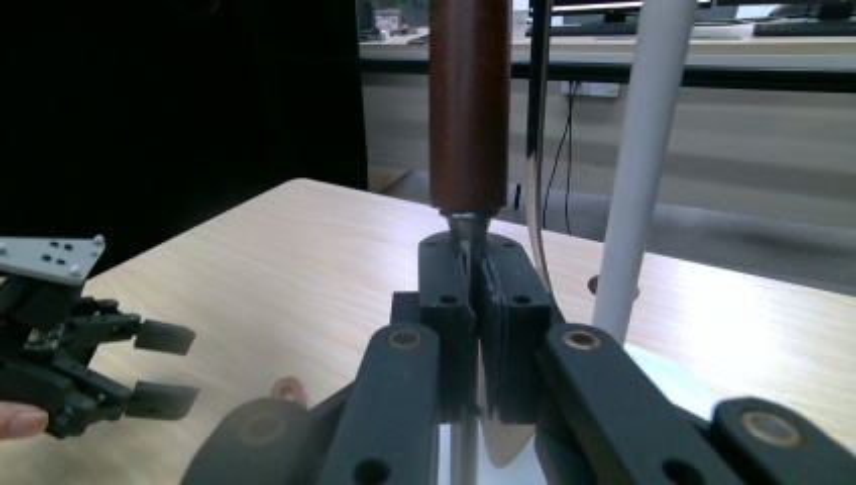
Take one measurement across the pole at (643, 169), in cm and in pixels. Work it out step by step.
Real span ≈ 1.8 cm
Opposite edges: (617, 165), (660, 173)
Apparent span = √((660 - 617)² + (173 - 165)²) = 44 px
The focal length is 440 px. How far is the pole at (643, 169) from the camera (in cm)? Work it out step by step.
Distance = focal length × real span / apparent span = 440 × 1.8 / 44 = 18.0 cm
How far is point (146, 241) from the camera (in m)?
1.360
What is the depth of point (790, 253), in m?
1.531
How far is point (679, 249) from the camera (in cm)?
161.1
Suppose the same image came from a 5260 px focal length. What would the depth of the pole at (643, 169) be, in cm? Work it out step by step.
Distance = focal length × real span / apparent span = 5260 × 1.8 / 44 = 215.2 cm
